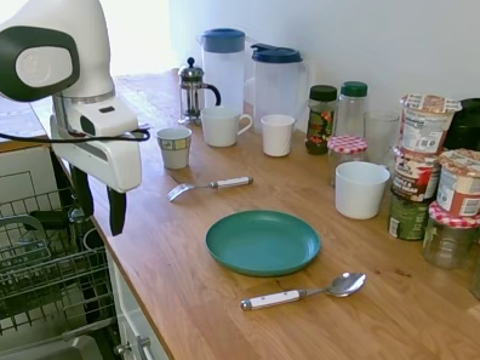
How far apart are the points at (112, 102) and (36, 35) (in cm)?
13.6
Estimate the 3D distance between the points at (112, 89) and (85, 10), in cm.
10.4
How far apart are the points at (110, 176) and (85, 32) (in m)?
0.18
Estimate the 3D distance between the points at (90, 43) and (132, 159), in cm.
15.4
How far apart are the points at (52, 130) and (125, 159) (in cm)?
18.3
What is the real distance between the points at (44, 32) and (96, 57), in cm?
7.7
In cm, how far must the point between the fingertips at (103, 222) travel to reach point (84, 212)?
4.3
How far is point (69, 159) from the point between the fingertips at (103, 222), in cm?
11.3
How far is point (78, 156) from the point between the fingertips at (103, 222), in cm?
11.8
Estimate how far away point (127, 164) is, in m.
0.65
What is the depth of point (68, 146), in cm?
72.5
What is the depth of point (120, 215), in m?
0.73
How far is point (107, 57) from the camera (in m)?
0.63
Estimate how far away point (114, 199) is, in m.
0.70
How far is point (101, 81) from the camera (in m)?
0.64
